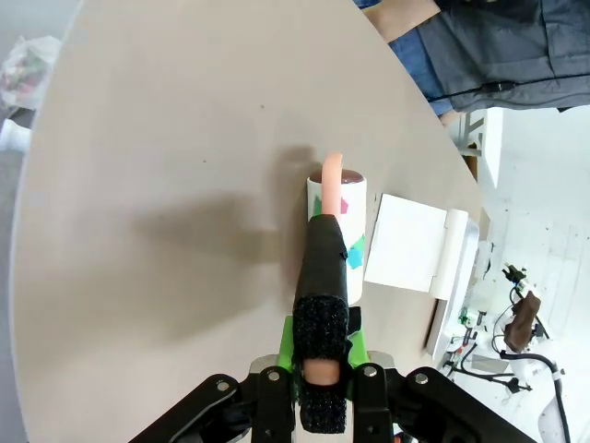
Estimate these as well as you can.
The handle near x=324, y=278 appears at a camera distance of 125 mm.
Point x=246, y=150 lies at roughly 207 mm from the camera.
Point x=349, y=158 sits 303 mm from the camera.
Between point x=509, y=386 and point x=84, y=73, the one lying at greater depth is point x=509, y=386.
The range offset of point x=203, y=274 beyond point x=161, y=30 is 54 mm.
